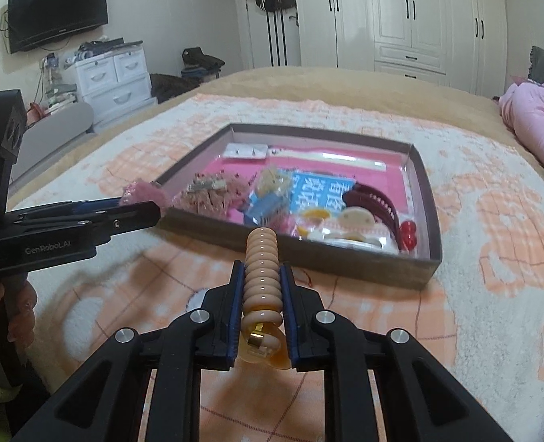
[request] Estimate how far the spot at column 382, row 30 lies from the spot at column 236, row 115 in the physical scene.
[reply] Around 2.342 m
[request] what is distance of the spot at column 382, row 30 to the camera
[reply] Around 1.715 m
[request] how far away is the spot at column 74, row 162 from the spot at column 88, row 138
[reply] Around 0.859 m
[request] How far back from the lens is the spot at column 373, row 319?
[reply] Around 0.163 m
